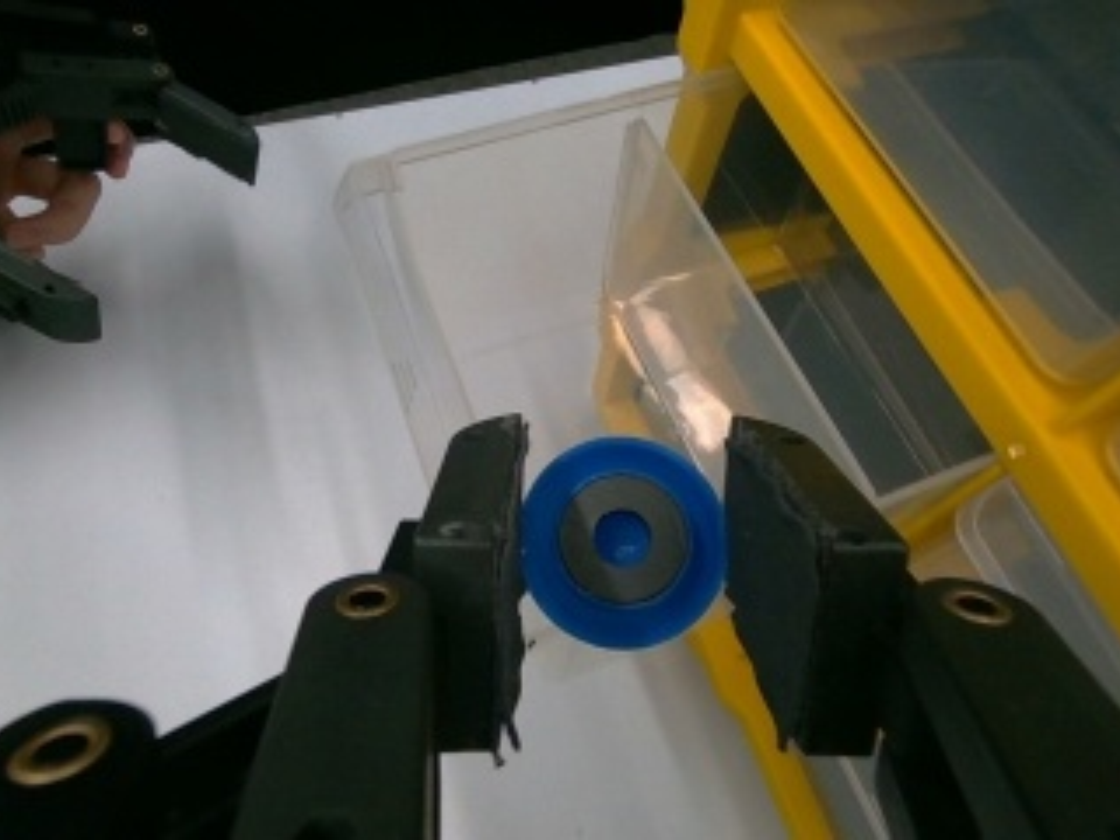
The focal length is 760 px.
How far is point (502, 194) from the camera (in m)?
0.199
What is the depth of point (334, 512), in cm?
34.1
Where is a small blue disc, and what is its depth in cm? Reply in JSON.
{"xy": [624, 516], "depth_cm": 9.0}
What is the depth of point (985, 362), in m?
0.139
